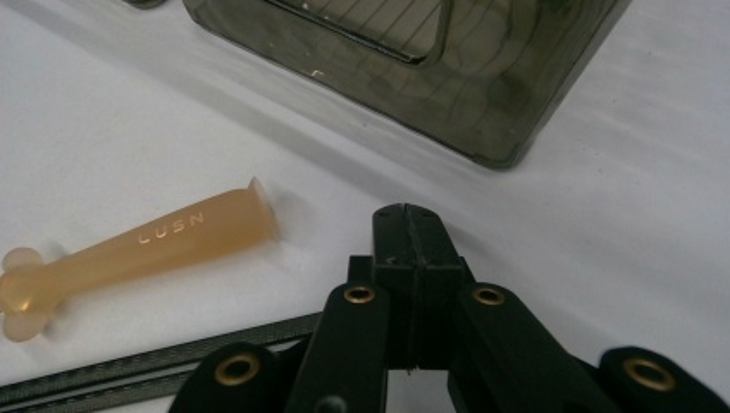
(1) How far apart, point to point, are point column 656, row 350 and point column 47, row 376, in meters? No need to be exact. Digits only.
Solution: 0.17
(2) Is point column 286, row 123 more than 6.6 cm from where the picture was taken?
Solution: yes
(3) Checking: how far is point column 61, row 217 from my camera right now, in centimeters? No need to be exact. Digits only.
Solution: 12
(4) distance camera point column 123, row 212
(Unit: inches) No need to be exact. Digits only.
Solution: 5
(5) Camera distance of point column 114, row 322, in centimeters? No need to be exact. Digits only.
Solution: 11
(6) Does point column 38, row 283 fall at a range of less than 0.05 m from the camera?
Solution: no
